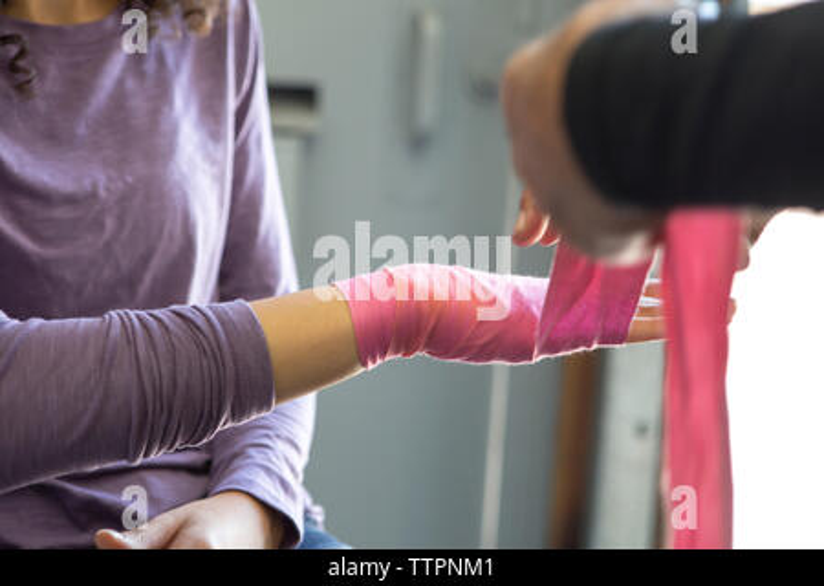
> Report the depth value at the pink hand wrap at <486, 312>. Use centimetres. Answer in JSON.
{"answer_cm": 104.6}
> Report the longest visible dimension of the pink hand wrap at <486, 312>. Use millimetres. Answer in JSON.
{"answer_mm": 185}
